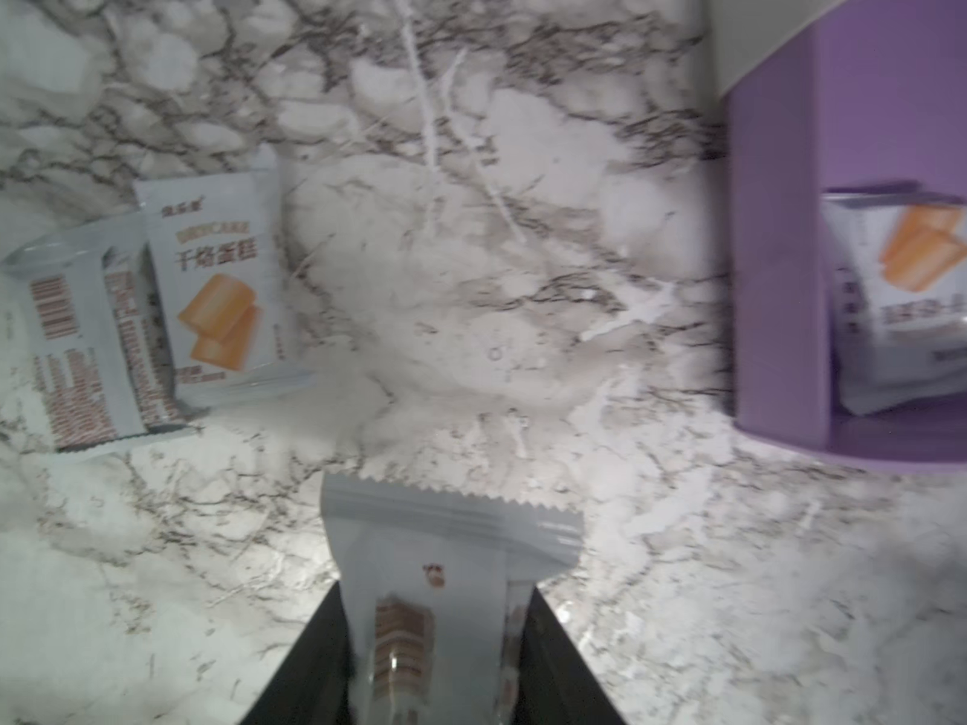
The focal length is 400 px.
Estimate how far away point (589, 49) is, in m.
0.17
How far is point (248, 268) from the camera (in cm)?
14.8
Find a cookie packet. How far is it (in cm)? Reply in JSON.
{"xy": [93, 338], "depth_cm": 14.5}
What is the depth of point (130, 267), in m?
0.15
